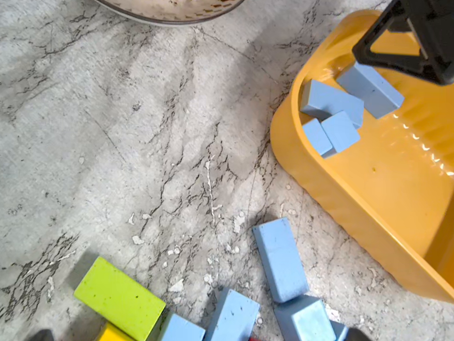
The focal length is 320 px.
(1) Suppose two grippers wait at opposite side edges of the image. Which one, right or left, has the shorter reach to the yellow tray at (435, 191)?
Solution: right
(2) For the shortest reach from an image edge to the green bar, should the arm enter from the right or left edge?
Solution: left
